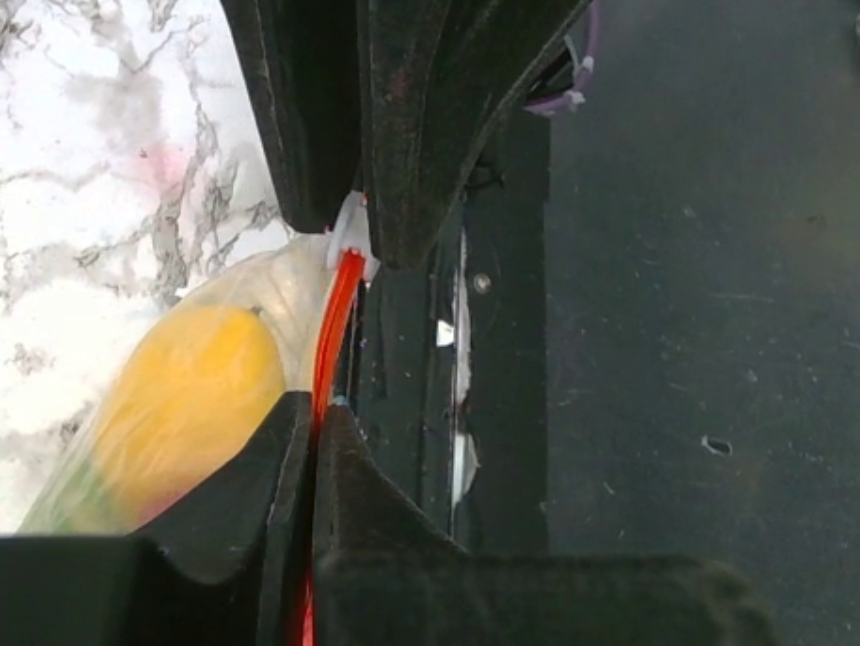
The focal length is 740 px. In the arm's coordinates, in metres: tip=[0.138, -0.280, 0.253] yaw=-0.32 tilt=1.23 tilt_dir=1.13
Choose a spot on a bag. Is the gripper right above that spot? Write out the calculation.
Bag: at (207, 373)
Going straight down, the gripper lands at: (176, 522)
Gap right in the picture ≈ -0.007 m (measured parallel to the ground, though from here the point appears right of the landing spot)
Gap up in the picture ≈ 0.040 m
Picture right, in the arm's axes = (cos(yaw), sin(yaw)) = (cos(-0.32), sin(-0.32)) = (0.949, -0.315)
Picture up, in the arm's axes = (-sin(yaw), cos(yaw)) = (0.315, 0.949)
Move = gap right × picture right + gap up × picture up = -0.007 × (0.949, -0.315) + 0.040 × (0.315, 0.949) = (0.006, 0.040) m
New position = tip + move = (0.138, -0.280) + (0.006, 0.040) = (0.144, -0.240) m
Distance to move = √(0.006² + 0.040²) = 0.040 m
Lined up (within 0.02 m)? 0.040 ≥ 0.02, so no
